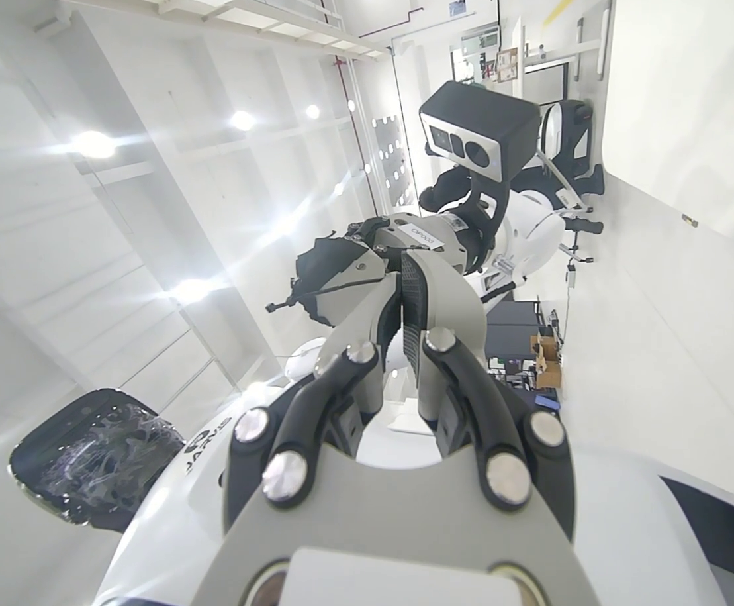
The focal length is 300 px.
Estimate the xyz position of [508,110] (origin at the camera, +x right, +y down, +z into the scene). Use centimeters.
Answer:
(7.6, -10.3, 13.9)

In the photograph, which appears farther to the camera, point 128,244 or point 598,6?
point 128,244

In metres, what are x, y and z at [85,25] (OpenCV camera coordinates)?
(-2.994, -2.990, 3.179)

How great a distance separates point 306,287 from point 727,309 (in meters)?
1.685

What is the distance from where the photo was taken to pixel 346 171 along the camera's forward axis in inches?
252.14

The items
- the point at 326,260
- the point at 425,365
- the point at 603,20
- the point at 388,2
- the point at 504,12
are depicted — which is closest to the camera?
the point at 425,365

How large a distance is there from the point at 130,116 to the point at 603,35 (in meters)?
4.901

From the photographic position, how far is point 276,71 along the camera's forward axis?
190.61 inches

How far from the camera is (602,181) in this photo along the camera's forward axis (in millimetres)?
2111

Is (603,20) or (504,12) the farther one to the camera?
(504,12)

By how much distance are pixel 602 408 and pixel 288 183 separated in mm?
5400

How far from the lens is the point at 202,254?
14.887 ft

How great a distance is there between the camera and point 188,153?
4.007m

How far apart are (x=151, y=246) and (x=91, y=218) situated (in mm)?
630

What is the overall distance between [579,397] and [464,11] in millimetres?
6653

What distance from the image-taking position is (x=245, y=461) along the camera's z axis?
0.237 feet

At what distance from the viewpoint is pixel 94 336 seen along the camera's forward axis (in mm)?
4032

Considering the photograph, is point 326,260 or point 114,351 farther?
point 114,351

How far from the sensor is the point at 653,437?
170.0 centimetres

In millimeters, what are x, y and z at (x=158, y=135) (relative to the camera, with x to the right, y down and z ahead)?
(-2567, -2115, 3786)

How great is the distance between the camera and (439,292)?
0.100 meters

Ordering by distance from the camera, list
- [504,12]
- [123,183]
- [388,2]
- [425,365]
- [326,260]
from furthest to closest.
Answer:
1. [388,2]
2. [504,12]
3. [123,183]
4. [326,260]
5. [425,365]

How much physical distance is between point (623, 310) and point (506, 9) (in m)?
5.727
